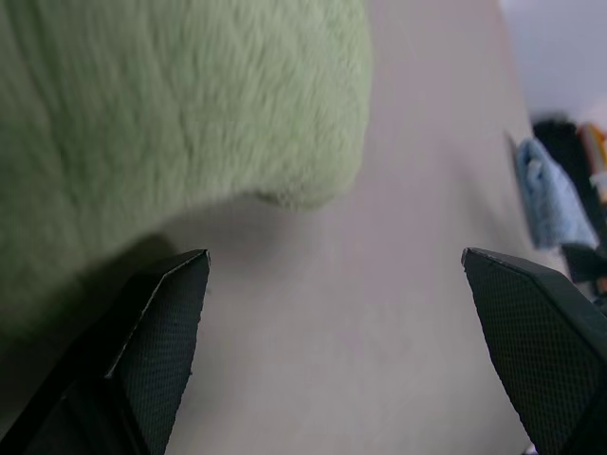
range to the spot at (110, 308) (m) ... 0.064
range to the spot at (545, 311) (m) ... 0.068
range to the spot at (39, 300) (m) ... 0.064
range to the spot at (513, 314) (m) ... 0.078
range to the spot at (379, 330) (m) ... 0.163
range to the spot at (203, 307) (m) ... 0.095
